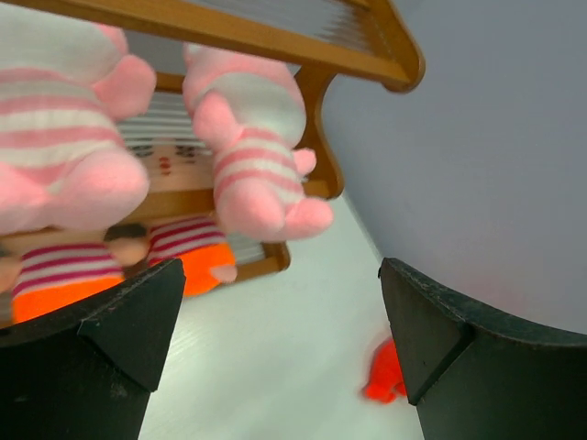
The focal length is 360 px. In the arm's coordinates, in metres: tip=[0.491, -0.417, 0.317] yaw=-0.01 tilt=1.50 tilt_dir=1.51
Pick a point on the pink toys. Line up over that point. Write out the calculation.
Pink toys: at (247, 137)
Going straight down, the gripper lands at: (132, 379)
Offset right in the picture ≈ 0.003 m
Offset up in the picture ≈ 0.132 m
Picture right, in the arm's axes = (cos(yaw), sin(yaw)) = (cos(-0.01), sin(-0.01)) = (1.000, -0.010)
Picture up, in the arm's axes = (-sin(yaw), cos(yaw)) = (0.010, 1.000)
Move = offset right × picture right + offset up × picture up = 0.003 × (1.000, -0.010) + 0.132 × (0.010, 1.000) = (0.004, 0.132) m
Goal = tip + move = (0.491, -0.417) + (0.004, 0.132) = (0.495, -0.285) m
Distance to move = √(0.004² + 0.132²) = 0.132 m
Lined up before moving (within 0.02 m)? 0.132 ≥ 0.02, so no
